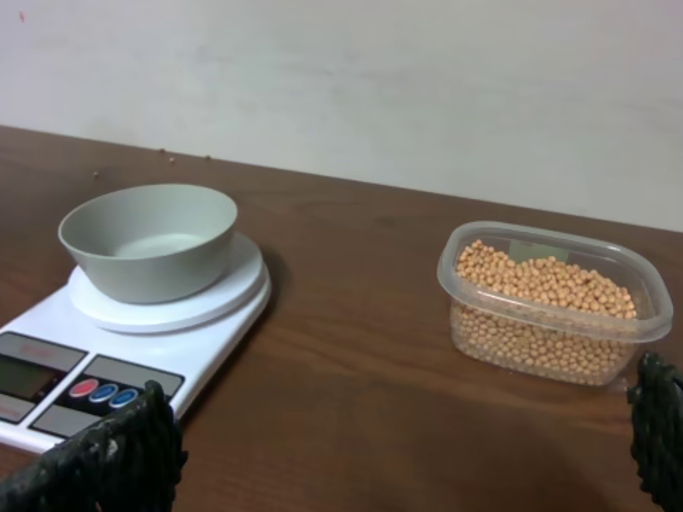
What is the separation between the fingertips and the bowl at column 145, row 236? roughly 0.358m
The scale at column 67, row 363, left or right of the fingertips, and how much? 0.209m to the left
The scale at column 67, row 363: still ahead of the fingertips after they advance 0.1m in the direction they face? (yes/no) yes
